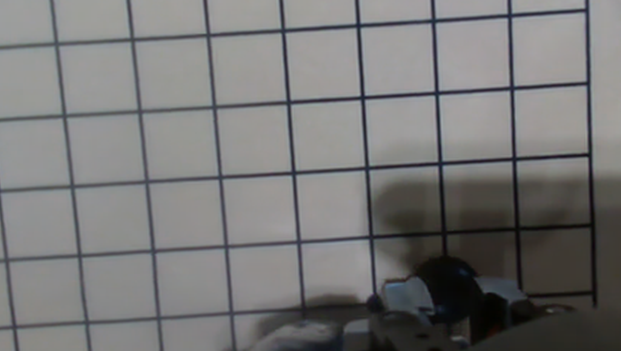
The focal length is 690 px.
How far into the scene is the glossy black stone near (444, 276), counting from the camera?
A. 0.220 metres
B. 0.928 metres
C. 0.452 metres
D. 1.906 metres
A.

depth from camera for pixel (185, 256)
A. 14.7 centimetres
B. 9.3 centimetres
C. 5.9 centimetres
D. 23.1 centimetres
D.

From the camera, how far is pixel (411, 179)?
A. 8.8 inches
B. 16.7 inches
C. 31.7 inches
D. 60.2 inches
A.

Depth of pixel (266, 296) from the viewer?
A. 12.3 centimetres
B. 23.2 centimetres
B.

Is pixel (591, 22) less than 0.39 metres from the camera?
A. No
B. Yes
B.

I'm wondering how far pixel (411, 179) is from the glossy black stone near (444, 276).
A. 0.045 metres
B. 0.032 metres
B.

